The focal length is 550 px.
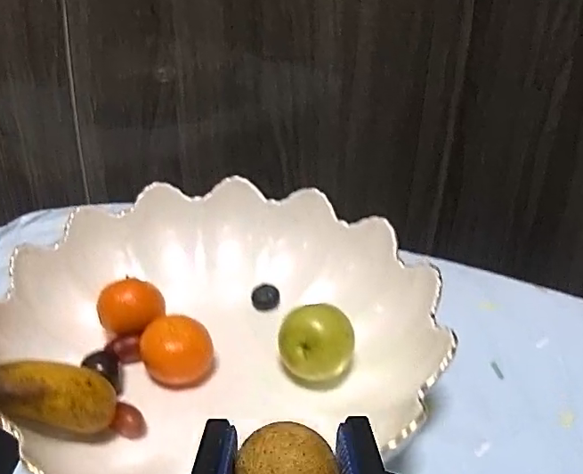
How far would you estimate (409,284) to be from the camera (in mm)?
350

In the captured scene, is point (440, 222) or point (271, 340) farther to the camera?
point (440, 222)

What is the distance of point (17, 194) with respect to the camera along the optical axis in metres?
0.554

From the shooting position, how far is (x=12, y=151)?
52.7 cm

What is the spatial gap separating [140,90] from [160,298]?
27.4cm

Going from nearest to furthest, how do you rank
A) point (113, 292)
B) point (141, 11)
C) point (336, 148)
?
point (113, 292) → point (141, 11) → point (336, 148)

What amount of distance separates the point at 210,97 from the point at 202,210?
0.615 feet

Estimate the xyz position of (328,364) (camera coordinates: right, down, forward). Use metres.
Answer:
(0.022, 0.076, 0.321)

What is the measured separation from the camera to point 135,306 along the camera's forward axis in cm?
34.3

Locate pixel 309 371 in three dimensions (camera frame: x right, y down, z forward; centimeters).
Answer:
(1.1, 8.1, 32.4)

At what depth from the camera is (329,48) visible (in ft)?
1.872

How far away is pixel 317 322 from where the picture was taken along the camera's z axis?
0.323 m

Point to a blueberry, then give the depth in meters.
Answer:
(266, 297), 0.394 meters

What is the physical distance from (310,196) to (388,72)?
0.858 ft

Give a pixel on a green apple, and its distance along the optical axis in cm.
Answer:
(315, 343), 32.0 cm

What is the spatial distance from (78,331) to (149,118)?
27.6 centimetres

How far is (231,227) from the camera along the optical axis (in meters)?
0.427

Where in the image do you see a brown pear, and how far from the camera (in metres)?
(51, 396), 0.255 metres

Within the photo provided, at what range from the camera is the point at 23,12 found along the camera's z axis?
45.8cm

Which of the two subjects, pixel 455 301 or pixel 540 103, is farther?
pixel 540 103

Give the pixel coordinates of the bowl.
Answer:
(386, 252)
